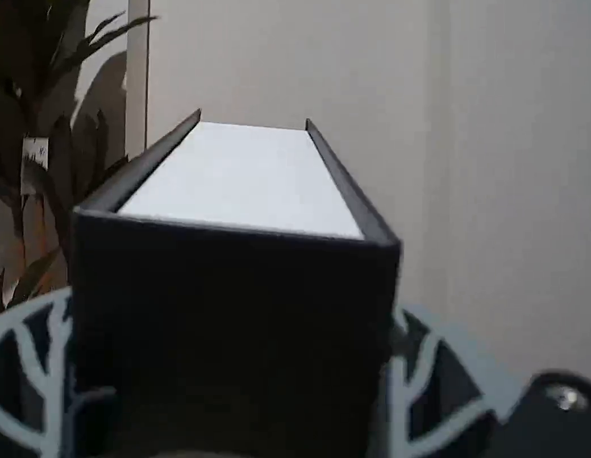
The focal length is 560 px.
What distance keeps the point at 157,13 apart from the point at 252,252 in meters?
1.558

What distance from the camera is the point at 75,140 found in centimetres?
128.4

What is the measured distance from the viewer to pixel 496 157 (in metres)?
1.353

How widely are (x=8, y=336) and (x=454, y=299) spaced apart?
4.580ft

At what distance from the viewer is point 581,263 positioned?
4.571 feet

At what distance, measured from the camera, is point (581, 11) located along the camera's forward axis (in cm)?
130.0

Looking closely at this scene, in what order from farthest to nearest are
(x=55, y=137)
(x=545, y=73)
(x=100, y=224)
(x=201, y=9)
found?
(x=201, y=9)
(x=545, y=73)
(x=55, y=137)
(x=100, y=224)

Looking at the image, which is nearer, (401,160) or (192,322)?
(192,322)

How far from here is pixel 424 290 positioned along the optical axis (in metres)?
1.564

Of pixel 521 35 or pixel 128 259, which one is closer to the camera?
pixel 128 259

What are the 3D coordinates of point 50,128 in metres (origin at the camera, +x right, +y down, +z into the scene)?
(-0.614, -0.237, 1.316)

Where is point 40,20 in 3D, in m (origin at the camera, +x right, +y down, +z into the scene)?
(-0.536, -0.429, 1.063)

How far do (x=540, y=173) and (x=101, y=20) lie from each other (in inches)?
45.05

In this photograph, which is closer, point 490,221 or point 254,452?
point 254,452

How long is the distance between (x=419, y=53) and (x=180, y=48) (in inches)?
26.20

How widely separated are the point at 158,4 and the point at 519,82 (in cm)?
97.7

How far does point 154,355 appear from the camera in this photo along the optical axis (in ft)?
0.302

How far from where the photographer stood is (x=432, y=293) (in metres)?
1.498

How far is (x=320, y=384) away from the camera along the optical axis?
0.094m

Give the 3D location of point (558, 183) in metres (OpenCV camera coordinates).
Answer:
(0.639, -0.098, 1.363)

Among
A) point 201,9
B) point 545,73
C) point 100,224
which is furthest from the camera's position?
point 201,9

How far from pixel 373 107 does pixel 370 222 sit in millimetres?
1465

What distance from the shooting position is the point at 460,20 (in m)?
1.302
